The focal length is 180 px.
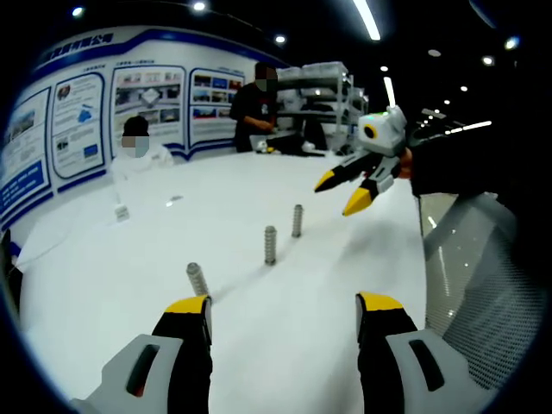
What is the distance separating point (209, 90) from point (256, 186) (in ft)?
7.202

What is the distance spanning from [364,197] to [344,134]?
9.589ft

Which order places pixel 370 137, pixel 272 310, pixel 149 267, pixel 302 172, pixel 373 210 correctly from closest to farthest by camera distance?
1. pixel 272 310
2. pixel 149 267
3. pixel 370 137
4. pixel 373 210
5. pixel 302 172

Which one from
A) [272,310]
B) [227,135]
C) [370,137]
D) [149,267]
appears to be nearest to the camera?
[272,310]

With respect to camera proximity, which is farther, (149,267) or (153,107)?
(153,107)

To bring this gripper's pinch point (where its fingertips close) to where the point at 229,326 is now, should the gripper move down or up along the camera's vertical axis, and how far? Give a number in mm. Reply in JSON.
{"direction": "down", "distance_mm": 59}

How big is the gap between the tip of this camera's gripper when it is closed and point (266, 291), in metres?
0.097

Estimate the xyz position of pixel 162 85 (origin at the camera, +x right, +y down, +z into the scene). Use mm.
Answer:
(-1331, -1430, 1390)

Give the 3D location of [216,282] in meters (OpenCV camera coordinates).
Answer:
(-0.080, 0.090, 0.211)

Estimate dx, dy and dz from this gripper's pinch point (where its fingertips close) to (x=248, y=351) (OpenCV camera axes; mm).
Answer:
(-32, 71, 16)

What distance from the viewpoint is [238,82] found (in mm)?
2206

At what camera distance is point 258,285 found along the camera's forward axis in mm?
211

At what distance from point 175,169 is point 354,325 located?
3.299ft

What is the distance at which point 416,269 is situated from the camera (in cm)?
22.3

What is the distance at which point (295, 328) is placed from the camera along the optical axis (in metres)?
0.158

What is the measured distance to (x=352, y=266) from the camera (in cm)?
24.6

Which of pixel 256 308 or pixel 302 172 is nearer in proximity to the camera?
pixel 256 308

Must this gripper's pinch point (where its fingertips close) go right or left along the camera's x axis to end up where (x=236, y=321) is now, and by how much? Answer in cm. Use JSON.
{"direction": "left", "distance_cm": 4.8}

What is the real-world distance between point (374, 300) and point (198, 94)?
8.410ft

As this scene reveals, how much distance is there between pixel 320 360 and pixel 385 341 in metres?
0.106

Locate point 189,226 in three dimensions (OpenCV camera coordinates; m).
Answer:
(-0.179, 0.030, 0.331)

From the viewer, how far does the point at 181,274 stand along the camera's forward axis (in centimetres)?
21.4

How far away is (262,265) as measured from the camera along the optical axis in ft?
0.811

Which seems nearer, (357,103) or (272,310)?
(272,310)

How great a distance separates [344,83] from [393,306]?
285.0cm

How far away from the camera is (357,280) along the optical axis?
21.8cm

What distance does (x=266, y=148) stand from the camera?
1286 millimetres
